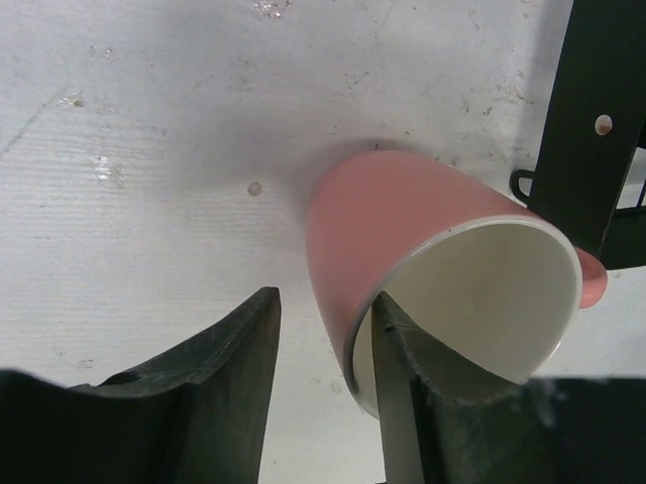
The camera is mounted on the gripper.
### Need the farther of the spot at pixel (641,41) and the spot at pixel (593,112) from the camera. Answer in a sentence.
Measured from the camera, the farther of the spot at pixel (641,41) and the spot at pixel (593,112) is the spot at pixel (593,112).

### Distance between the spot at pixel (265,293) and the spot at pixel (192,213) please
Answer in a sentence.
The distance from the spot at pixel (265,293) to the spot at pixel (192,213) is 85 mm.

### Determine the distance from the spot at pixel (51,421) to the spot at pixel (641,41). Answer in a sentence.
From the spot at pixel (51,421) to the spot at pixel (641,41) it is 198 mm.

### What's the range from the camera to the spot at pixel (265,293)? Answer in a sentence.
The camera is separated from the spot at pixel (265,293) by 135 mm.

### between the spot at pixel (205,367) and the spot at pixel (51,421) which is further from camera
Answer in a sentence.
For the spot at pixel (205,367) versus the spot at pixel (51,421), the deeper object is the spot at pixel (205,367).

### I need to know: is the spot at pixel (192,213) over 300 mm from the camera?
No

